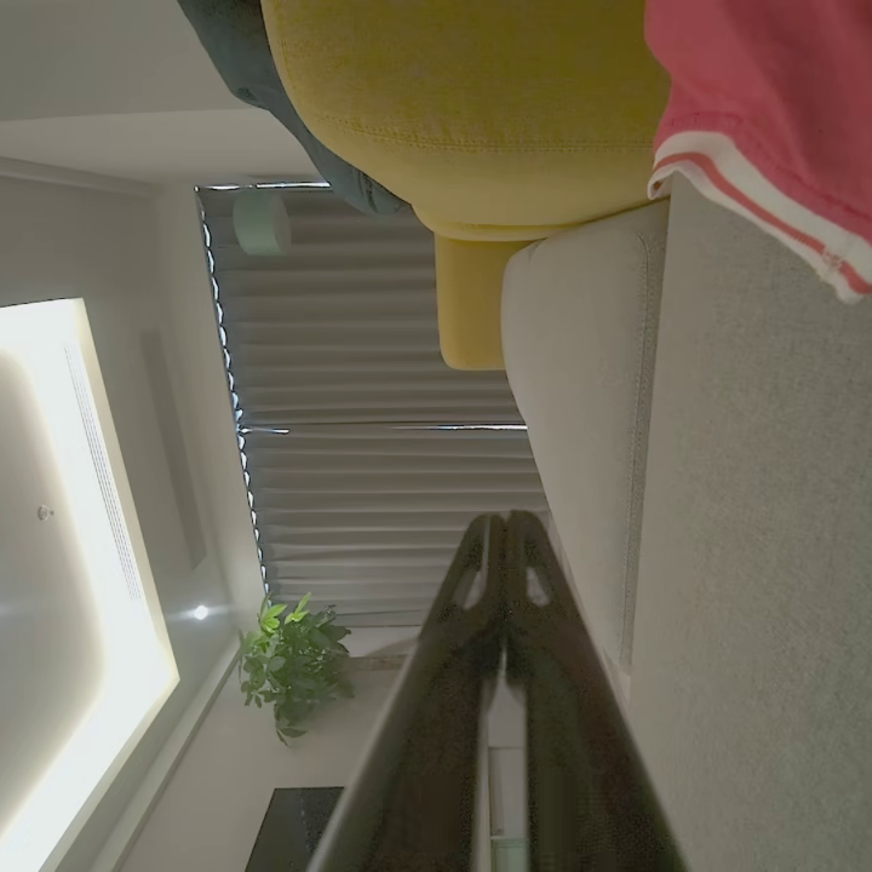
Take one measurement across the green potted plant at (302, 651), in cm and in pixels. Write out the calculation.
True span ≈ 73.3 cm
Opposite edges: (244, 698), (337, 624)
Apparent span = √((337 − 244)² + (698 − 624)²) = 119 px
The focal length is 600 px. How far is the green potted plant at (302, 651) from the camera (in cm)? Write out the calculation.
Distance = focal length × true span / apparent span = 600 × 73.3 / 119 = 369.6 cm
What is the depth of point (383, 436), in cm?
393.8
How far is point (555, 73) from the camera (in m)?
0.451
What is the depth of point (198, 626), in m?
3.951
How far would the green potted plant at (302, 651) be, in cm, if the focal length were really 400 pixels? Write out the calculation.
Distance = focal length × true span / apparent span = 400 × 73.3 / 119 = 246.4 cm
